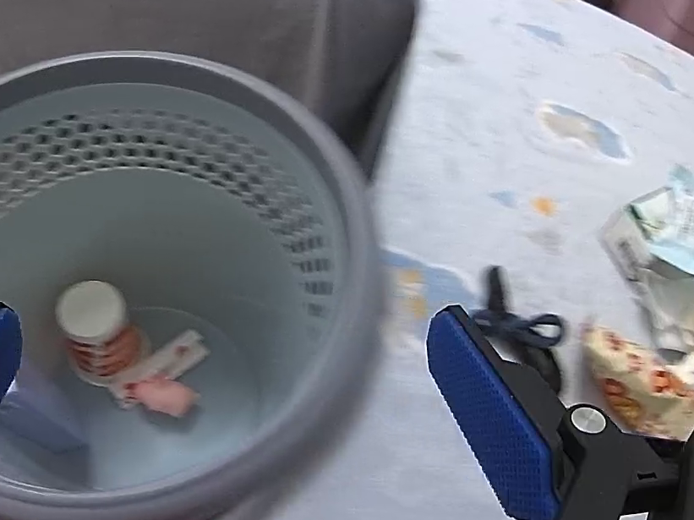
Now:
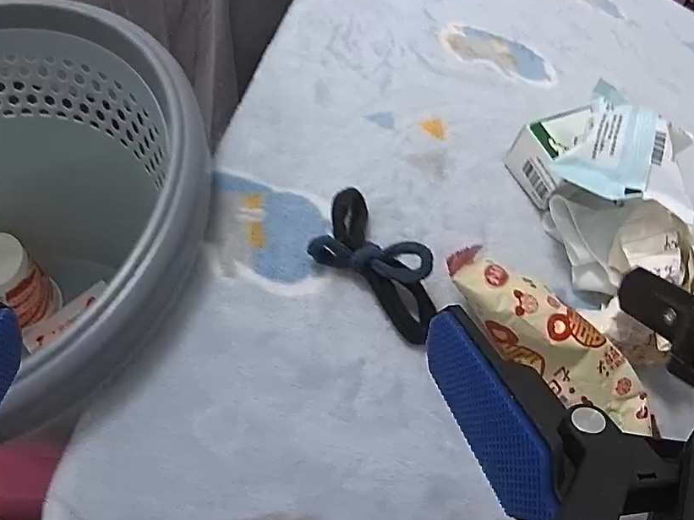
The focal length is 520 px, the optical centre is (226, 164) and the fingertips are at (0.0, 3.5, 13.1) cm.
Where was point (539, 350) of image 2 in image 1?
[641, 401]
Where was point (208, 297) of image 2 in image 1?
[385, 367]
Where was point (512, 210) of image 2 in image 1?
[609, 281]
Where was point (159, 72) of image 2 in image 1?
[322, 147]
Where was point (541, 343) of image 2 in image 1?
[645, 395]
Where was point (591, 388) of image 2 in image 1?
[678, 429]
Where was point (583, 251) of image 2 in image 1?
[666, 316]
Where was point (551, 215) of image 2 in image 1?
[641, 285]
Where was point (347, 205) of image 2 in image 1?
[495, 281]
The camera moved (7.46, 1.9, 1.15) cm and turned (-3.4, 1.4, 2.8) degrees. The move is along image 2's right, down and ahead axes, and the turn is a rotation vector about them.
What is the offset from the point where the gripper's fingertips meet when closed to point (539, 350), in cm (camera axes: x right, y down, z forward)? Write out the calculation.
Match in image 1: (641, 401)
Lens distortion: too large to triangulate
Depth ≈ 16.2 cm
Right of the camera ≈ 11.9 cm
Down from the camera ≈ 7.1 cm
From the fingertips = (right, down, depth) - fingertips = (11.9, 7.1, 16.2) - (0.0, 3.5, 13.1) = (11.9, 3.6, 3.1) cm
Is that point where the fingertips would close? no
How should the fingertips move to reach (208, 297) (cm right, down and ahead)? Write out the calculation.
Match in image 1: (385, 367)
Lens distortion: too large to triangulate
Depth ≈ 19.9 cm
Right of the camera = (x - centre x) * depth / focal length = (208 - 226) * 19.9 / 520 = -0.7 cm
Down from the camera = (y - centre y) * depth / focal length = (297 - 164) * 19.9 / 520 = 5.1 cm
From the fingertips = (right, down, depth) - fingertips = (-0.7, 5.1, 19.9) - (0.0, 3.5, 13.1) = (-0.7, 1.6, 6.8) cm
Is that point where the fingertips would close? no
